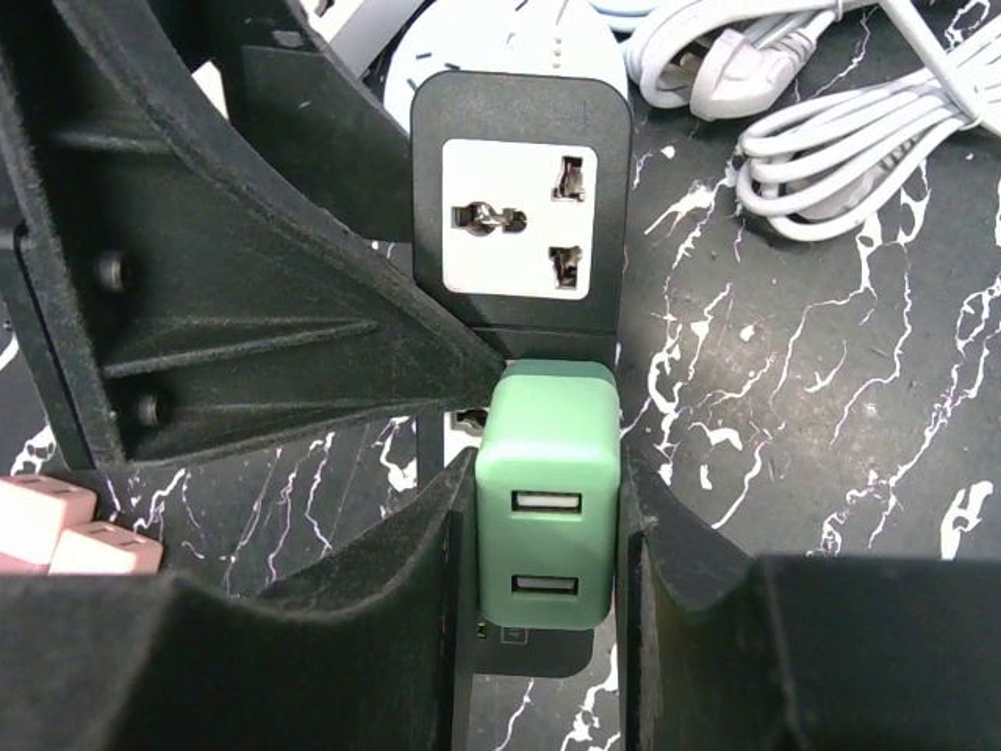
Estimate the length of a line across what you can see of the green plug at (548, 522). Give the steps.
Real size ≈ 5.5 cm
Endpoints: (548, 362), (548, 628)
Size in pixels = 628 - 362 = 266 px
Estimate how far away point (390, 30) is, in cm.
30.9
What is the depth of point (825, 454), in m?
0.302
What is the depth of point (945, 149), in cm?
29.6
